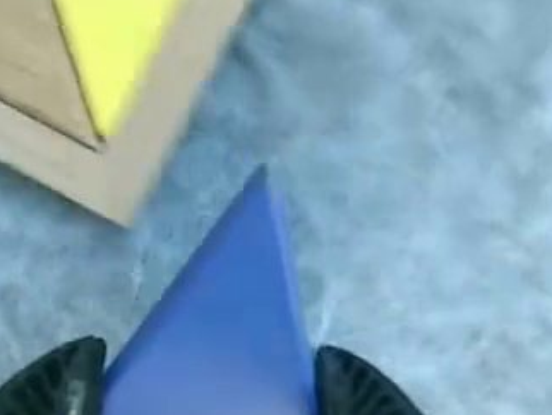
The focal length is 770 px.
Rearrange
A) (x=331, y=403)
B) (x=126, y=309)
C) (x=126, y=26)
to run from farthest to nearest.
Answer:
(x=126, y=309) > (x=126, y=26) > (x=331, y=403)

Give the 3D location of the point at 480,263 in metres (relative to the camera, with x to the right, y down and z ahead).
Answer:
(0.044, 0.012, 0.170)

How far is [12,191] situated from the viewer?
0.153 m

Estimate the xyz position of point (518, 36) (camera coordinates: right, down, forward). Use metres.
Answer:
(0.048, -0.034, 0.159)

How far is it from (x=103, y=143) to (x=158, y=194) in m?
0.017

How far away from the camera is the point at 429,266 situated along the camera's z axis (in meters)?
0.169

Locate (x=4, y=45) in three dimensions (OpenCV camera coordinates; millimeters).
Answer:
(-51, -30, 142)

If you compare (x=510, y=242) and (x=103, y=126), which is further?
(x=510, y=242)

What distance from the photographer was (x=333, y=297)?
0.168 meters

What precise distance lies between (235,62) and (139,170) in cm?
2.8

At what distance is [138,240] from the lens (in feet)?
0.519

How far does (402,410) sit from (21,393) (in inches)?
2.12

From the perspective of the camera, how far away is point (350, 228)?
0.539 ft

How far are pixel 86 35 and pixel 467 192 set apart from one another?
0.084 meters

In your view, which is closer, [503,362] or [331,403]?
[331,403]

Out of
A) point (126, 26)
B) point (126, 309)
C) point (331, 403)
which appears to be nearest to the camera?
point (331, 403)

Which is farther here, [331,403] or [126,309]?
[126,309]

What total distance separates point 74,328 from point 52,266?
15 mm

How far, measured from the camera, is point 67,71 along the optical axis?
14.4 cm

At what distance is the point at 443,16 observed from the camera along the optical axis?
15.6cm

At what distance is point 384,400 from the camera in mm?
114

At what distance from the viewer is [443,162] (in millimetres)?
164

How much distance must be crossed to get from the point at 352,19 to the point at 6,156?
0.072 meters
